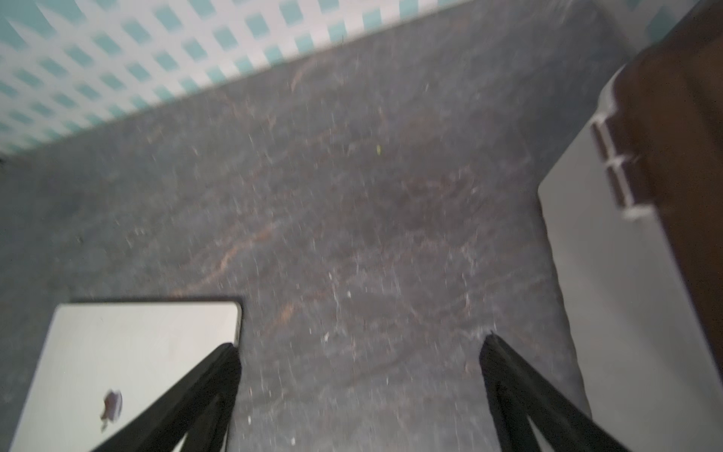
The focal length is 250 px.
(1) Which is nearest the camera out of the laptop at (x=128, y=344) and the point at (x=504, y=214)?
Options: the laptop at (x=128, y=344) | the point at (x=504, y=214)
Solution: the point at (x=504, y=214)
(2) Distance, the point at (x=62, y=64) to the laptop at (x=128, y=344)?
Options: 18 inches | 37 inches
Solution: 18 inches
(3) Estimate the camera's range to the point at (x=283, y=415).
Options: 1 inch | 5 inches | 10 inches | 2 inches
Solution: 10 inches
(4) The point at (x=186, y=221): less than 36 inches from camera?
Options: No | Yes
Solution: Yes
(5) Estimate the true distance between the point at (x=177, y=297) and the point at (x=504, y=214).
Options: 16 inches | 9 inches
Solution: 16 inches
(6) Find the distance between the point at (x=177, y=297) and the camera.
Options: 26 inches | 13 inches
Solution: 13 inches
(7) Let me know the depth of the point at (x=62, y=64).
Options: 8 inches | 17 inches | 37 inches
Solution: 17 inches
